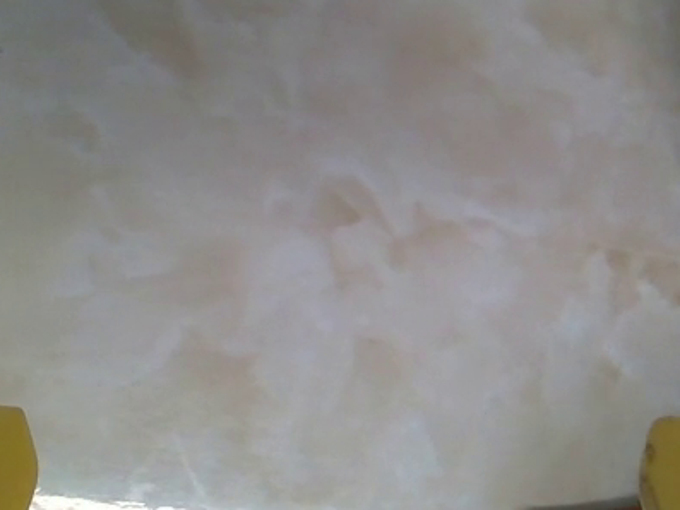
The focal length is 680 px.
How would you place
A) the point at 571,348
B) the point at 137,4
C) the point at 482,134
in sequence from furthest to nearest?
the point at 571,348 → the point at 482,134 → the point at 137,4

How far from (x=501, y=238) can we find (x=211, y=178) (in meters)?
0.086

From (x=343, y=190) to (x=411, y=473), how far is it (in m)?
0.085

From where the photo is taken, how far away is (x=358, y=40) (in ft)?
0.568

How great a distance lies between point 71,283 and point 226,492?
68mm

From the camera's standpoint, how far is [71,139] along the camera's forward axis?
0.152 m

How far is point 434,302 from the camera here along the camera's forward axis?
193 millimetres

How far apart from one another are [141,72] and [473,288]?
0.357 feet

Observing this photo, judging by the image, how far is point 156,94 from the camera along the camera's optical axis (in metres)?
0.158

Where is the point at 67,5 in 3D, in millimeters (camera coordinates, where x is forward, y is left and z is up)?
(148, 62, 56)

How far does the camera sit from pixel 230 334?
0.569 feet

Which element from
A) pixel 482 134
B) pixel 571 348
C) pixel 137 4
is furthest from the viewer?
pixel 571 348

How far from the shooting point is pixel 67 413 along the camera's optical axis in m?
0.162

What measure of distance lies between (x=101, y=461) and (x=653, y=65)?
0.196m

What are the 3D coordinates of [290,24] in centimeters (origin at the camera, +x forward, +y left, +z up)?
(16.6, 1.3, 5.8)

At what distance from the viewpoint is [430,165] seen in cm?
18.6

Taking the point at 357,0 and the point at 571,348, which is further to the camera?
the point at 571,348

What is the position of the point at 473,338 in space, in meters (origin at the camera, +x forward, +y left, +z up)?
(0.200, -0.039, -0.024)

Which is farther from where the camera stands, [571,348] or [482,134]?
[571,348]

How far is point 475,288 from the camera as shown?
197 mm

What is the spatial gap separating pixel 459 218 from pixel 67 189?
10.4cm

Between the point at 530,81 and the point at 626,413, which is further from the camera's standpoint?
the point at 626,413

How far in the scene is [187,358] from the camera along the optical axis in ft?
0.559
